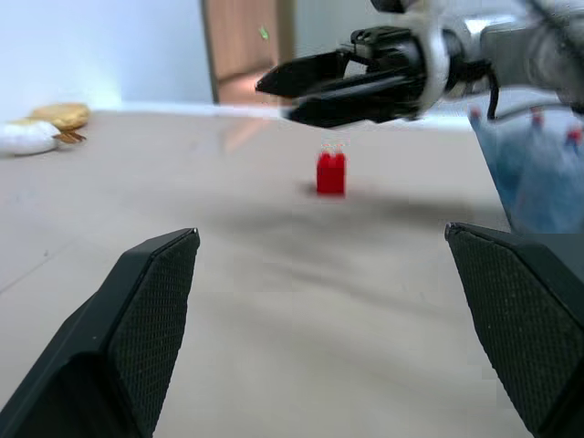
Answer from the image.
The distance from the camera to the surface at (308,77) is 28 cm.
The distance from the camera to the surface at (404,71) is 24 cm.
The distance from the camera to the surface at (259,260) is 29 cm.
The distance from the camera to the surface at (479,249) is 9 cm.
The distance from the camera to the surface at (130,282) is 7 cm.
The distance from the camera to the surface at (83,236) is 34 cm.
